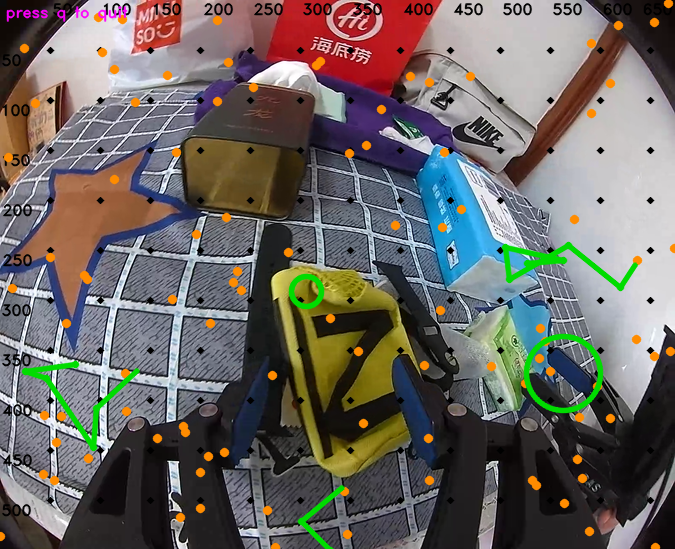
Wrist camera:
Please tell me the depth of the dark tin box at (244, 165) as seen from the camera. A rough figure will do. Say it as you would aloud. five inches
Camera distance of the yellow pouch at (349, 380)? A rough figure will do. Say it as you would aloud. five inches
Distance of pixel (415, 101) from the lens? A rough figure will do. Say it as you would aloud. fifteen inches
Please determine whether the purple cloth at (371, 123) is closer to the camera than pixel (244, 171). no
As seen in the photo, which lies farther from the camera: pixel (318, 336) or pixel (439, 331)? pixel (439, 331)
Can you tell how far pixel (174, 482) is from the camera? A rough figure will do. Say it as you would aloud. three inches
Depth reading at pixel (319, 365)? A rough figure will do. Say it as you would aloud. five inches
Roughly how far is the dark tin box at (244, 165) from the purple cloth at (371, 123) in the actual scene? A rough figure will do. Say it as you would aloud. eleven inches
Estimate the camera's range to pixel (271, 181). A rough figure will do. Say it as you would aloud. six inches
